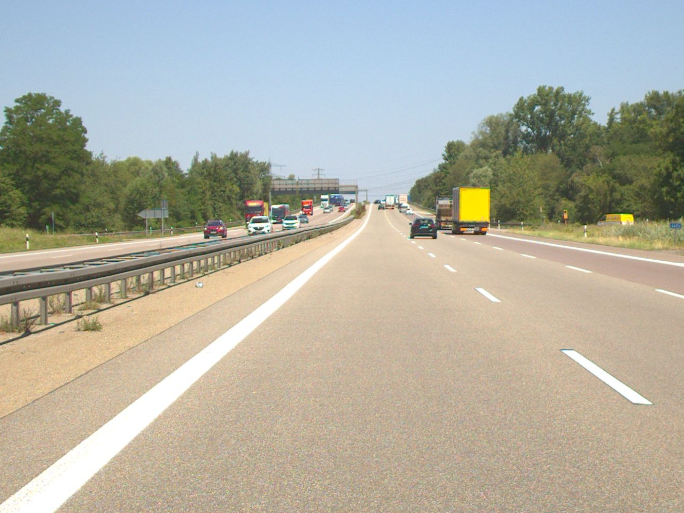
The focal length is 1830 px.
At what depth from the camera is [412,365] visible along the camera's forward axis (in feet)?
61.7

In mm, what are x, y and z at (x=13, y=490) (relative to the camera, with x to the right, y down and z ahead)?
(-1832, 1298, 10311)

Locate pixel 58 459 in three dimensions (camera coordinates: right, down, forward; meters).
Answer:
(-1.77, 1.26, 11.51)

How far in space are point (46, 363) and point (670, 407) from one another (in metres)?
7.08

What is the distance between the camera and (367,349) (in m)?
21.1

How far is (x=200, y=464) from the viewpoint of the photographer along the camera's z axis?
449 inches

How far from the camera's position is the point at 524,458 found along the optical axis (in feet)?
38.4

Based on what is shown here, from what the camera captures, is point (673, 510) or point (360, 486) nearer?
point (673, 510)

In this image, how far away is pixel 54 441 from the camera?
12.5 metres

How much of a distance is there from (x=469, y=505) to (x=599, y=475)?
1.37 metres

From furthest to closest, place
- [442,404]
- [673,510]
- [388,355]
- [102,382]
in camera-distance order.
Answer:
[388,355]
[102,382]
[442,404]
[673,510]

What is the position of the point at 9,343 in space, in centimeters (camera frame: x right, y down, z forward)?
(-394, 102, 2187)

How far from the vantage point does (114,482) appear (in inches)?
415

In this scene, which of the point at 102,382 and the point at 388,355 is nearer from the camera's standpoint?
the point at 102,382

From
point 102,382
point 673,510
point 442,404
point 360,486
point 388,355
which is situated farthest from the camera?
point 388,355

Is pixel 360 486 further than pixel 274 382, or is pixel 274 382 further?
pixel 274 382

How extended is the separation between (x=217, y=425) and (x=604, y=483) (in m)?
3.83

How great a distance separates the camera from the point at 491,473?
36.2 feet

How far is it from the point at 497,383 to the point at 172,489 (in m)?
6.93

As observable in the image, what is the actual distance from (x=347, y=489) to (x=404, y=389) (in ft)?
19.3

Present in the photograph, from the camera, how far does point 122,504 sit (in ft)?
32.4

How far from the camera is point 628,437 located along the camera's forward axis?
12.8 m

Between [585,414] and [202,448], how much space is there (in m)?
3.62
